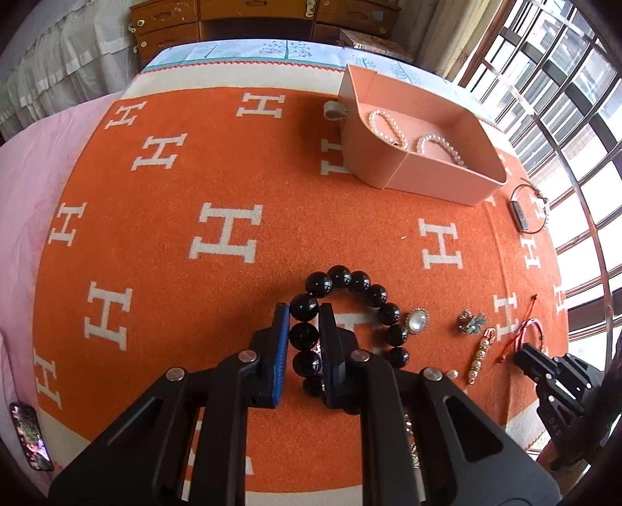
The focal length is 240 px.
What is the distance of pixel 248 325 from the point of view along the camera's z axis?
0.459 ft

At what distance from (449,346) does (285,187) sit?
181 millimetres

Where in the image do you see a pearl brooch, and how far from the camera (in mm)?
(417,320), 151 mm

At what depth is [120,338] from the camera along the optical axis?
12.1cm

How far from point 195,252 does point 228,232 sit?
1.07 inches

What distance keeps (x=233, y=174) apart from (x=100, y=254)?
0.426ft

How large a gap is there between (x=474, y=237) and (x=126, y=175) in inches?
13.23

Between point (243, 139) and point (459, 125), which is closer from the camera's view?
point (243, 139)

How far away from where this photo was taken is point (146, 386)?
11.2cm

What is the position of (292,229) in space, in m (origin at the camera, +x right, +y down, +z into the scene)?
(-0.008, -0.011, 0.169)

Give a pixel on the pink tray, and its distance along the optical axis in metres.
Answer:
(428, 183), 0.183 metres

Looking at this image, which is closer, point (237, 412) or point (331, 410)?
point (237, 412)

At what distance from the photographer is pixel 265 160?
7.47 inches

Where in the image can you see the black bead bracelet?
[352, 308]

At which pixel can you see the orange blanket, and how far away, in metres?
(218, 164), 0.182 metres

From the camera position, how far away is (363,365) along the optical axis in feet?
0.236

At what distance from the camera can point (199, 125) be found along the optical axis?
0.198 meters

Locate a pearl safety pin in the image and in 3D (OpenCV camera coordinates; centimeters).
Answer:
(480, 356), at (14.8, 9.4, 14.4)

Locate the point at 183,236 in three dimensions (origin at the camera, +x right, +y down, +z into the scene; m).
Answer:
(-0.087, -0.006, 0.155)

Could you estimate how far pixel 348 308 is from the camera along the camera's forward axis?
0.153 metres

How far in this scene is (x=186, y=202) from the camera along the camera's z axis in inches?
6.51

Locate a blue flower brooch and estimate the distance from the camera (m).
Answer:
(470, 322), 0.145 m

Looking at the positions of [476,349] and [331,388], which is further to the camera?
[476,349]
